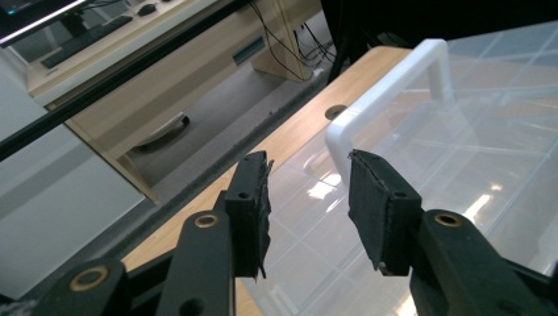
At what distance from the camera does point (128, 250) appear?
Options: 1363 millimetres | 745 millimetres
1363 millimetres
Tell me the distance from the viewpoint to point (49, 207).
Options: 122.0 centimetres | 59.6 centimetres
122.0 centimetres
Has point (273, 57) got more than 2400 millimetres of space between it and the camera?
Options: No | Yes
No
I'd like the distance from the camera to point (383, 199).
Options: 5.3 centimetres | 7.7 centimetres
7.7 centimetres
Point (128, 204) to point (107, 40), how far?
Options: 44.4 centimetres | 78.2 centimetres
78.2 centimetres
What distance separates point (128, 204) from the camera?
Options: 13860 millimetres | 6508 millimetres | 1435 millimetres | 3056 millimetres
1435 millimetres
